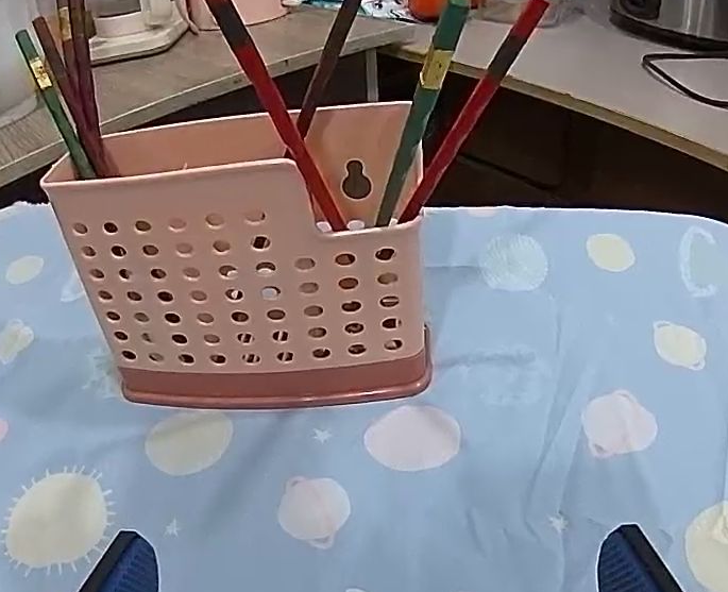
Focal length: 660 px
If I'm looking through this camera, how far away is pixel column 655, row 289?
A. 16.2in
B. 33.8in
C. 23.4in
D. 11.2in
A

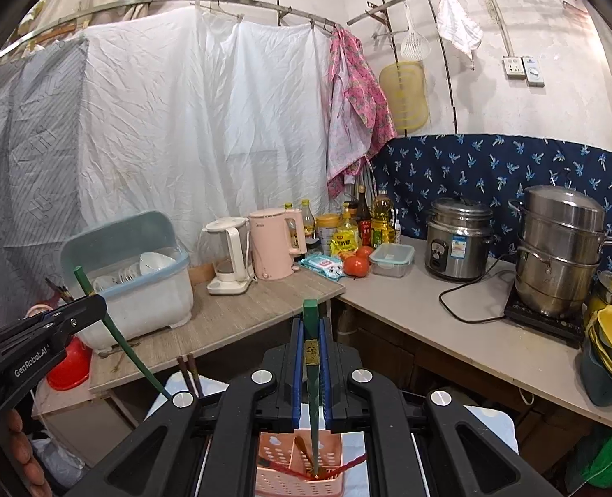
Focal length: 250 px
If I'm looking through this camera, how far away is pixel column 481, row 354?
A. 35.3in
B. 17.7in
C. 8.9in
B

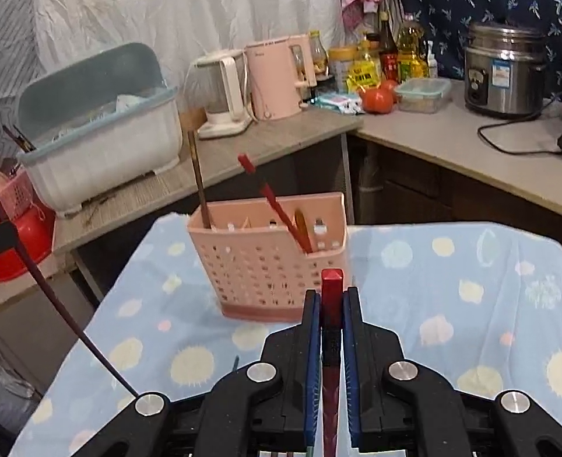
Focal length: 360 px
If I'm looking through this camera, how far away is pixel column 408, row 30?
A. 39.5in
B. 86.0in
A

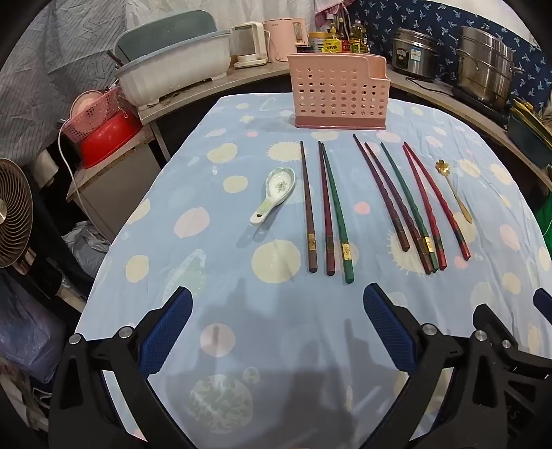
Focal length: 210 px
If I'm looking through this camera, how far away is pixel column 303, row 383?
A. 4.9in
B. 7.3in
A

